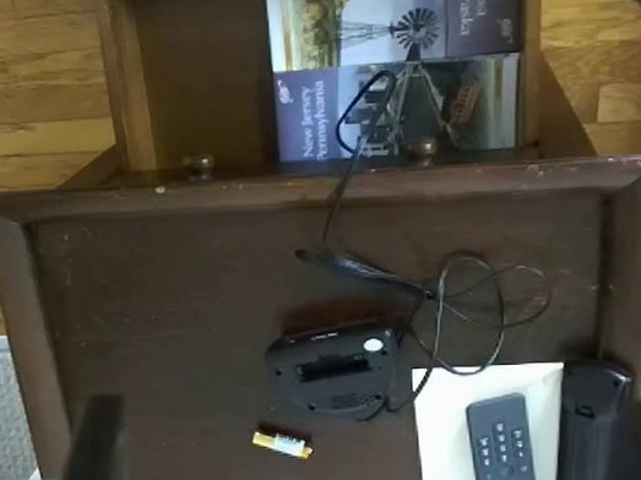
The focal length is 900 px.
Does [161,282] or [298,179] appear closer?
[298,179]

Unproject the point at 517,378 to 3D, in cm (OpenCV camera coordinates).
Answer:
(14.9, 10.8, 71.2)

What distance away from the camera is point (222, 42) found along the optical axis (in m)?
0.866

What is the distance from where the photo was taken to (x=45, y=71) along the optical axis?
4.673 ft

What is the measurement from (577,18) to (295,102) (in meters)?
0.585

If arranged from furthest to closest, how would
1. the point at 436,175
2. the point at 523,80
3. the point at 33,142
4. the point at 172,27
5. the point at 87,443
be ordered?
1. the point at 33,142
2. the point at 172,27
3. the point at 523,80
4. the point at 436,175
5. the point at 87,443

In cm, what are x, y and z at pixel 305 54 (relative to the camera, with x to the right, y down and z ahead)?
(-1.6, -16.9, 84.8)

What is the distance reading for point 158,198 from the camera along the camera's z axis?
27.13 inches

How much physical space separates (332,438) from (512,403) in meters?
0.156

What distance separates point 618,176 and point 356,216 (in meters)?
0.179

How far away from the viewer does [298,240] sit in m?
0.703

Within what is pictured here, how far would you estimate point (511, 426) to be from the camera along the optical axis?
2.288 ft

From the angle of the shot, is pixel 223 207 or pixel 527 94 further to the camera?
pixel 527 94

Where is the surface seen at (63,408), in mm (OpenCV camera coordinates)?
(-231, 151, 778)

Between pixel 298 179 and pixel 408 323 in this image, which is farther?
pixel 408 323

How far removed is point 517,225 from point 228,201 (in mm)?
211

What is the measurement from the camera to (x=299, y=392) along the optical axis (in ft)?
2.305

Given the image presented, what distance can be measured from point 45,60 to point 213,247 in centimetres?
83.8

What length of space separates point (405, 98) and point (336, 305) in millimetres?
230

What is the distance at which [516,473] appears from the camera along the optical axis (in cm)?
71.1

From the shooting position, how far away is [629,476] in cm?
15.8

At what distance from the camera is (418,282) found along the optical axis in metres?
0.701

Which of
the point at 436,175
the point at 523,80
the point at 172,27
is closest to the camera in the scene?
the point at 436,175
